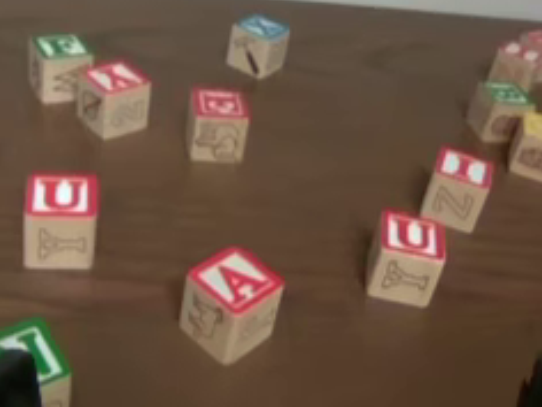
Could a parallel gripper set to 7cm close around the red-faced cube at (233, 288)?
Yep.
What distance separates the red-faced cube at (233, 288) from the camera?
29.9cm.
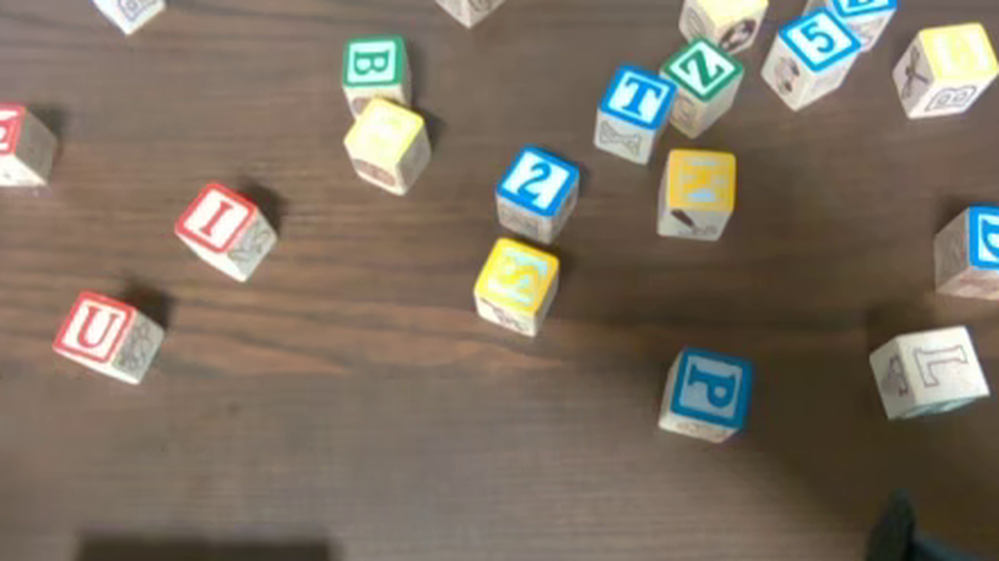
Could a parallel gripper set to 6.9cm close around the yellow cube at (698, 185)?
Yep.
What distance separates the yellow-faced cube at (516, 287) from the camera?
32.7cm.
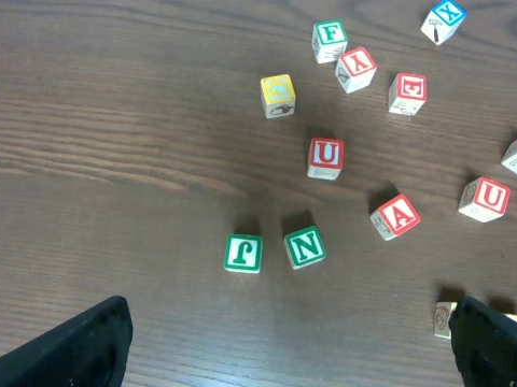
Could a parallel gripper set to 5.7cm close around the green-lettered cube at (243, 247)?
Yep.
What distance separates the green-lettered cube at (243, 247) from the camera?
30.2cm.
